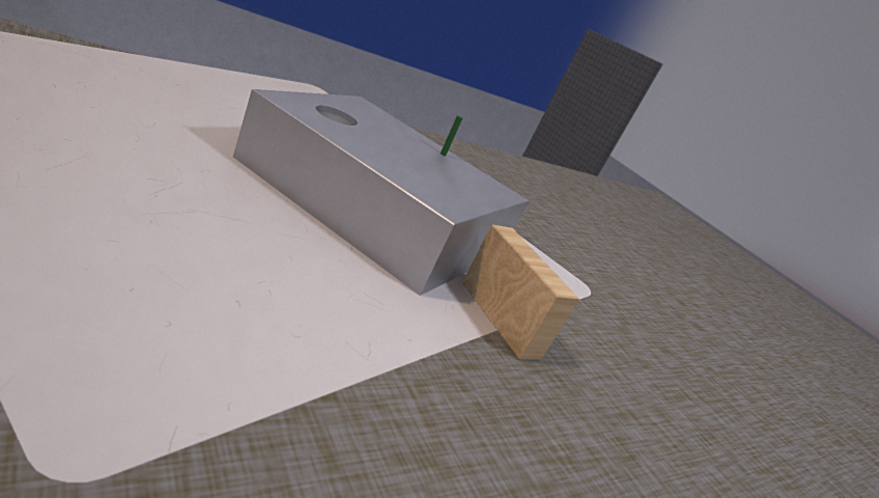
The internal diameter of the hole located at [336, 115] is 32 mm.
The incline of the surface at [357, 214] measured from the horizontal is 90°.
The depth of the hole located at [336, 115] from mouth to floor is 4 mm.
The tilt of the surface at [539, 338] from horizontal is 90°.
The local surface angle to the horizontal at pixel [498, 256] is 90°.
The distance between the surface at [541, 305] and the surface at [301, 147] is 190 mm.
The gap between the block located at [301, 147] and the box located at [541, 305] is 6 mm.
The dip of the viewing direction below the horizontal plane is 24°.
